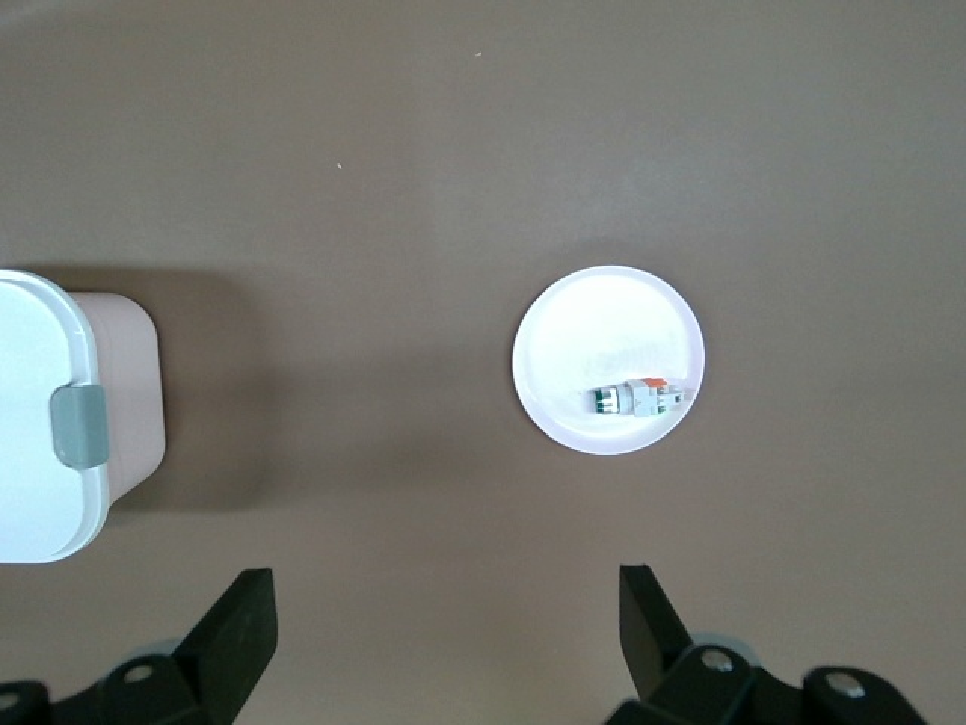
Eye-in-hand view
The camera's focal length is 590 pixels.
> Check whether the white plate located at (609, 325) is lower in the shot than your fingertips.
no
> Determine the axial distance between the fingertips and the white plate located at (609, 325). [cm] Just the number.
41.7
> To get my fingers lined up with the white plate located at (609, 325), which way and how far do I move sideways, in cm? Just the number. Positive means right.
13.5
